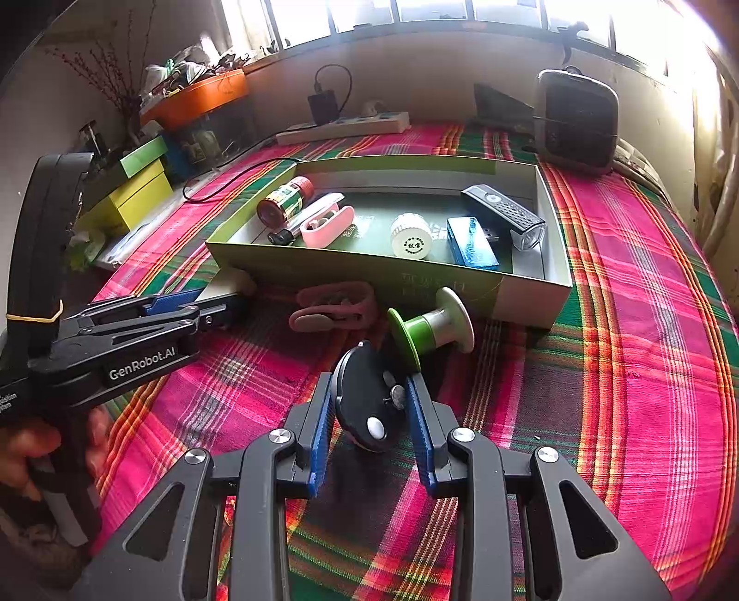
Prompt: Say the depth of the spot at x=495, y=376. (Unit: cm) No need to be exact.
Response: 13

Prompt: Guess how far the spot at x=216, y=132 is from the lens. (Unit: cm) No need to be exact.
Response: 49

Prompt: Quick one: depth of the spot at x=373, y=317? (Unit: cm) No need to be exact.
Response: 16

Prompt: which of the spot at x=280, y=188 and the spot at x=555, y=271 does the camera see from farther away
Response: spot at x=280, y=188

Prompt: How far back from the lens is the spot at x=265, y=456? (Unit: cm) No need to be exact.
Response: 7

Prompt: what is distance of the spot at x=451, y=391 to the camera
(Unit: cm) No need to be exact.
Response: 13

Prompt: Find the distance between the spot at x=216, y=132 and the spot at x=451, y=391. (Unit: cm) No need to be exact.
Response: 69

